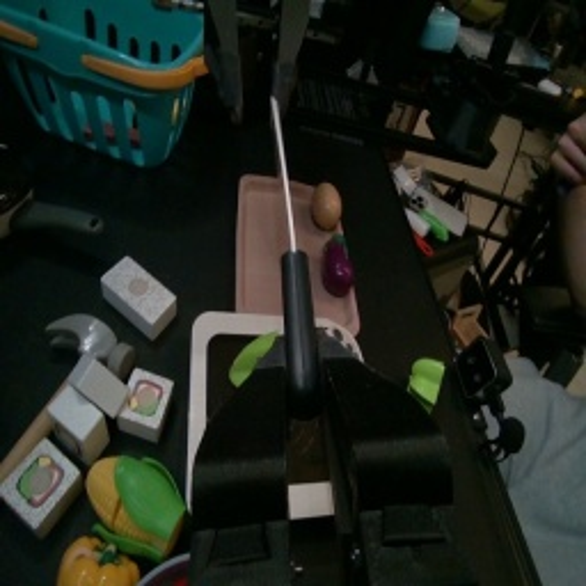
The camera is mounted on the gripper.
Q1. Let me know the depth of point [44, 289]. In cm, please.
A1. approximately 34.4 cm

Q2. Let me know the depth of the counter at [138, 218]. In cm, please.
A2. approximately 41.8 cm

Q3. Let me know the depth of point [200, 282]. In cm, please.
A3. approximately 39.3 cm

